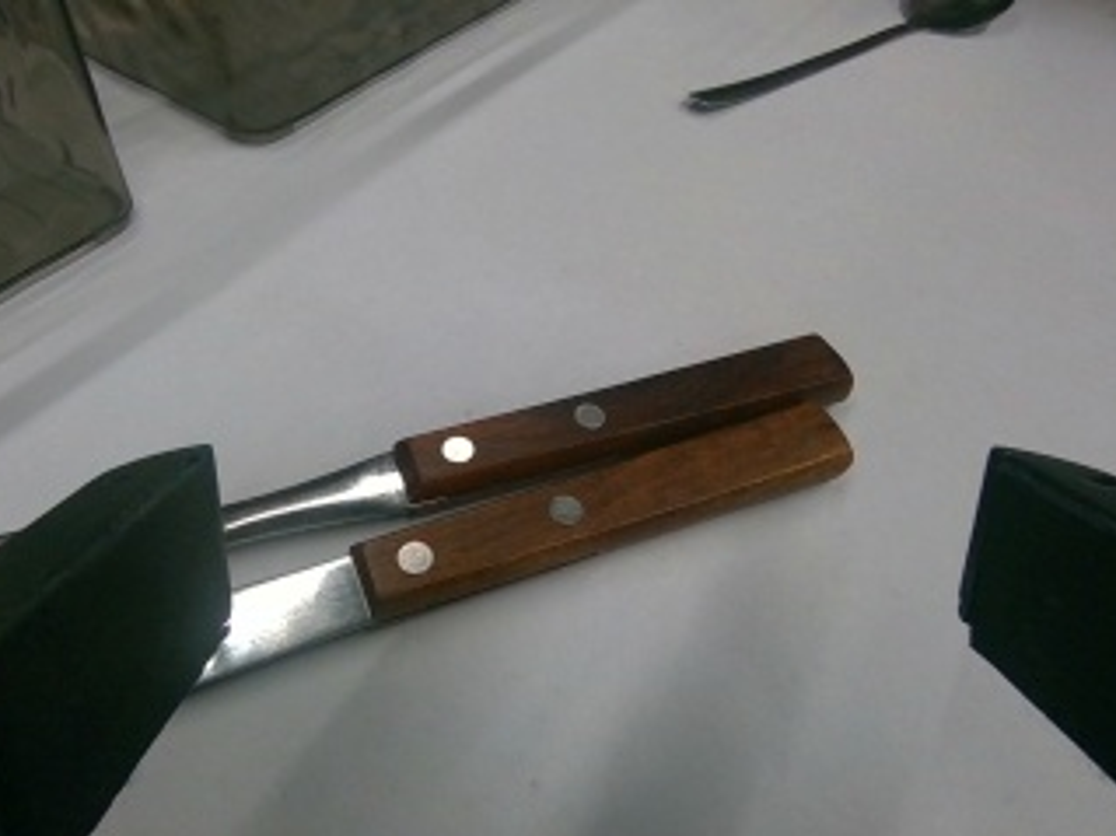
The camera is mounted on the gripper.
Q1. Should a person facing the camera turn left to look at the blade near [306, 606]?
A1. no

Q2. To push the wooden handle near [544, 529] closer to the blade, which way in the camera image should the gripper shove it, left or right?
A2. left

